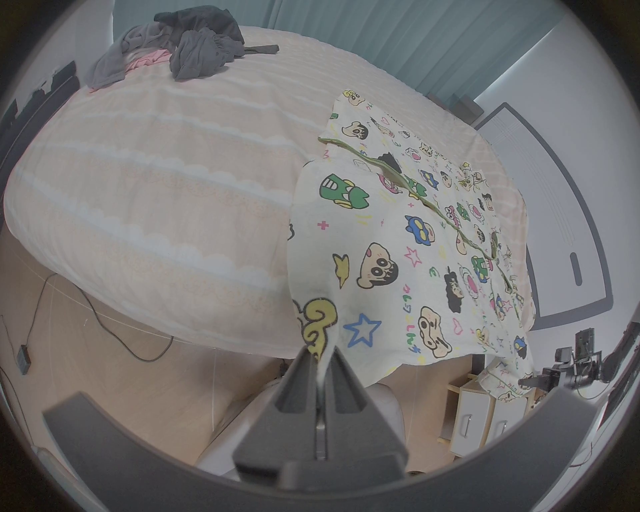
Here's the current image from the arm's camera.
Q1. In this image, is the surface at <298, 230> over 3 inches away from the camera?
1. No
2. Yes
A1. 2.

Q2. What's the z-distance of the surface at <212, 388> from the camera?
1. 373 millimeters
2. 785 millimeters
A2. 1.

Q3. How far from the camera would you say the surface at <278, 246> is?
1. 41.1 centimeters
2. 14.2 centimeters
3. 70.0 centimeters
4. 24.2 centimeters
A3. 2.

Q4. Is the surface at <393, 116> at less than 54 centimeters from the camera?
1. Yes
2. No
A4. 1.

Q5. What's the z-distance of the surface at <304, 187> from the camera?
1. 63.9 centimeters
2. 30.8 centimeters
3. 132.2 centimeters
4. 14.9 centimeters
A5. 4.

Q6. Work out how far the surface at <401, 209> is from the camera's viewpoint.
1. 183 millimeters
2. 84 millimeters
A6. 1.

